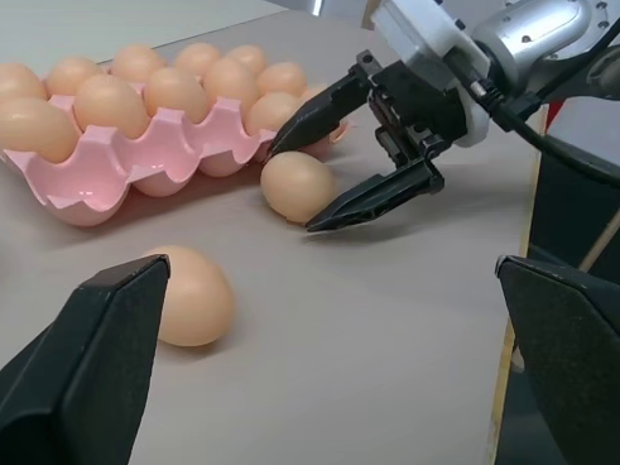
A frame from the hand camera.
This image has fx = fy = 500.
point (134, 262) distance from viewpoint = 9.2 cm
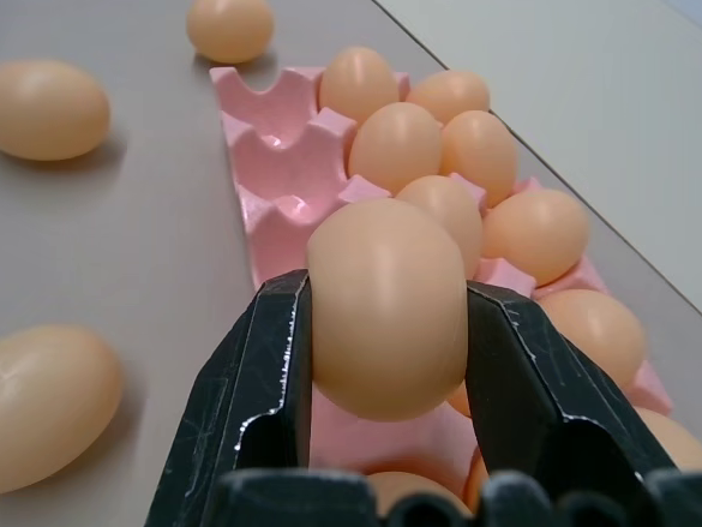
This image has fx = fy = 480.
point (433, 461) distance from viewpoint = 13.2 cm
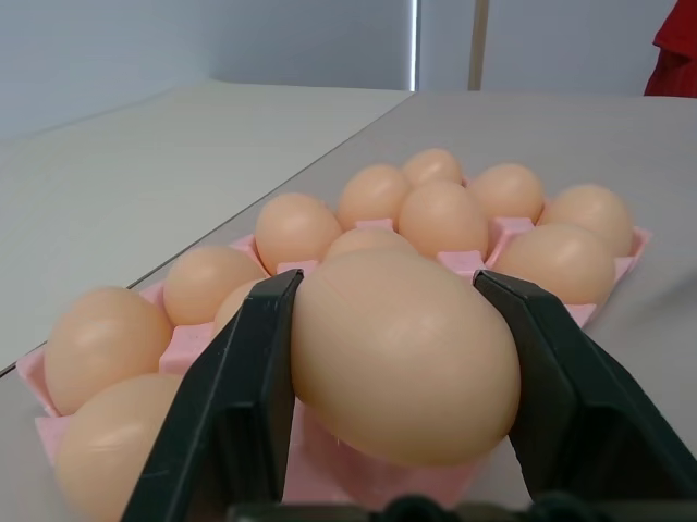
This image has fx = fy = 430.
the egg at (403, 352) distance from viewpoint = 7.0 cm
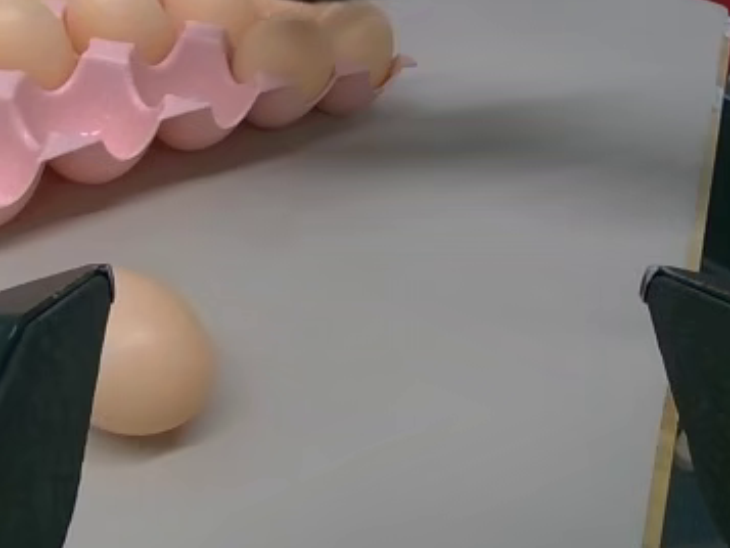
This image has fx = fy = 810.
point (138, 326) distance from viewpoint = 19.3 cm
